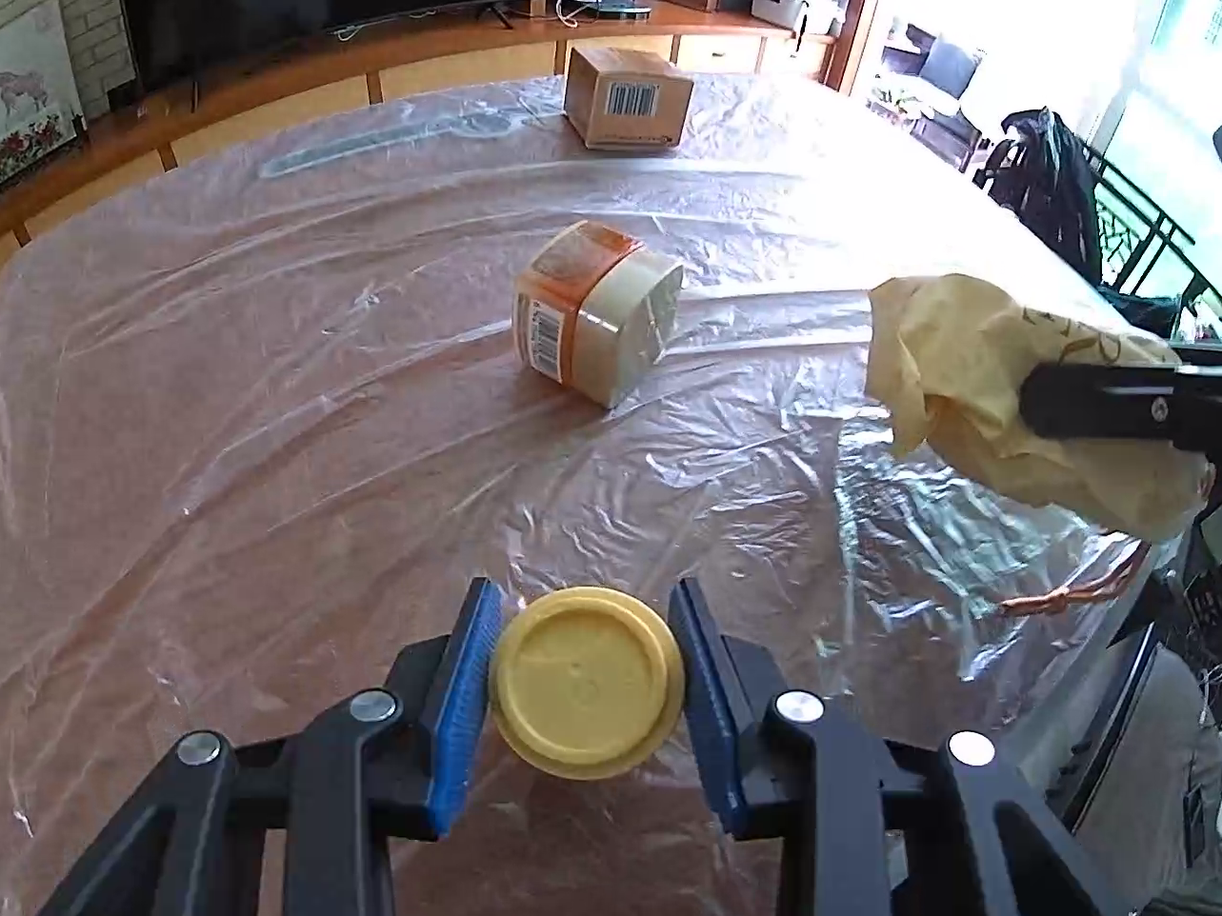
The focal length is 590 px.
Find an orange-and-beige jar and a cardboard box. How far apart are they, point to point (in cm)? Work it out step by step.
Orange-and-beige jar: at (597, 324), depth ≈ 16.0 cm
Cardboard box: at (626, 97), depth ≈ 27.2 cm
Gap in the image plane ≈ 16.0 cm
Depth gap = 27.2 − 16.0 = 11.2 cm
Straight-line distance = √(gap in the image plane² + depth gap²) = √(16.0² + 11.2²) = 19.5 cm
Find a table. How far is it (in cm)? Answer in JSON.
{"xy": [206, 429], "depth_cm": 17.1}
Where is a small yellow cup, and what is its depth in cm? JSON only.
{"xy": [585, 695], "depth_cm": 9.1}
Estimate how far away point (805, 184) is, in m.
0.300
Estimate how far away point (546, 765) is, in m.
0.089
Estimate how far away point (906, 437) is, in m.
0.136
